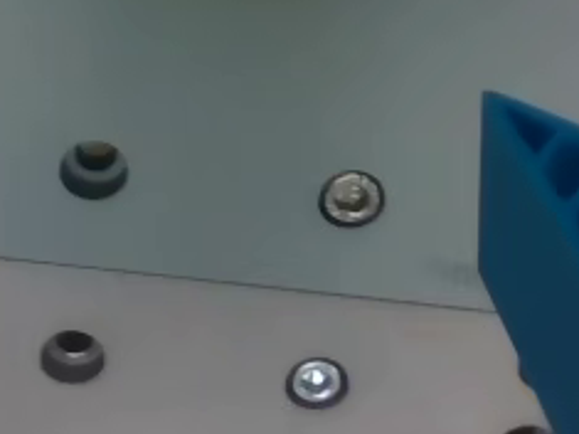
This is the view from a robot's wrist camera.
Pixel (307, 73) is 0 millimeters above the tabletop.
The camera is 355 millimeters above the tabletop.
